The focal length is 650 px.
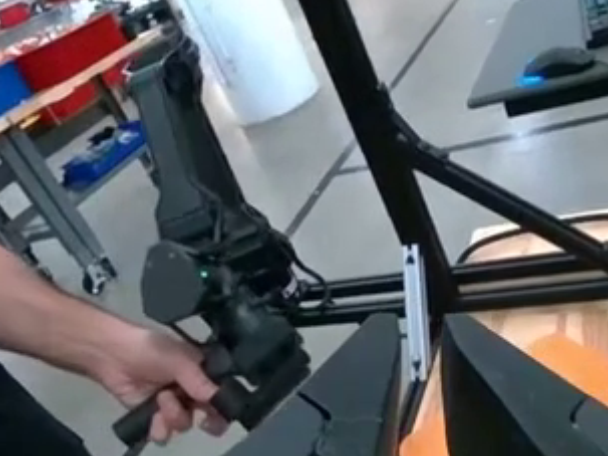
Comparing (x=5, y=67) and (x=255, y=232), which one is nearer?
(x=255, y=232)

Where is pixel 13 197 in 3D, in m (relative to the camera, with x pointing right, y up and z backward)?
(-1.692, 0.177, -3.949)

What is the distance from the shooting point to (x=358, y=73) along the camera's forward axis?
653 millimetres

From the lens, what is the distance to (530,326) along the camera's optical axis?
70.2 cm

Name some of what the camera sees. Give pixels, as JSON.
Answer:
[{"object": "thin clear panel", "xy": [408, 316]}]

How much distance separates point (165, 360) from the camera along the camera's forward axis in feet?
1.894

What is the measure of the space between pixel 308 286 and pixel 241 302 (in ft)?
1.139

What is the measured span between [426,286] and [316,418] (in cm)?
70.7

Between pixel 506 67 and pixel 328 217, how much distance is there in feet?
6.947

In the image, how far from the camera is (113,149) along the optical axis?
410.0 cm

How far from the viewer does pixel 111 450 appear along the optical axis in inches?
94.70

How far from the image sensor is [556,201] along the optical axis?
2545 mm

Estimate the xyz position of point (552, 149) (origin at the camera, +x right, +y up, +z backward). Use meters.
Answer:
(1.150, 0.361, -2.912)

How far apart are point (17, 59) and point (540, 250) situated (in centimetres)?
344.4

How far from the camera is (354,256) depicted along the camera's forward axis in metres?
2.851

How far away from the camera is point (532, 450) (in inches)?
2.52

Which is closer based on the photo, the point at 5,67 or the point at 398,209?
the point at 398,209

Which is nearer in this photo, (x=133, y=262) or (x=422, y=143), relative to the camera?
(x=422, y=143)
